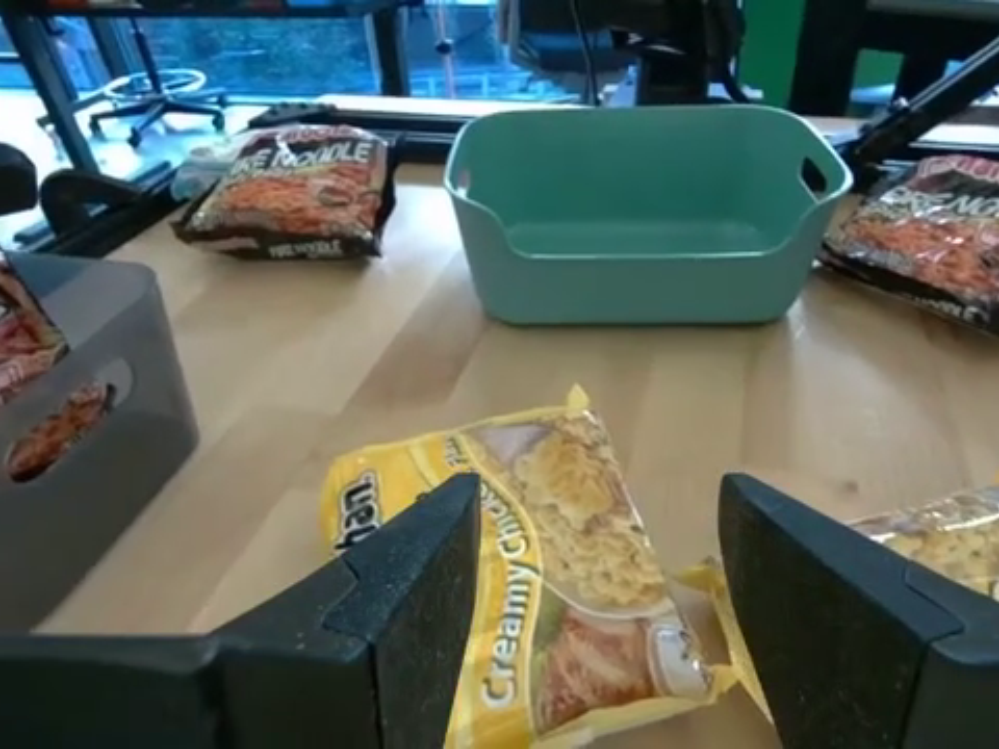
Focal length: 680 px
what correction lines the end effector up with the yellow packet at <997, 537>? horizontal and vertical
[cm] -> right by 13.7, then down by 6.4
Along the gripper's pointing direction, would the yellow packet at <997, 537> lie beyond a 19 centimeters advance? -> Nope.
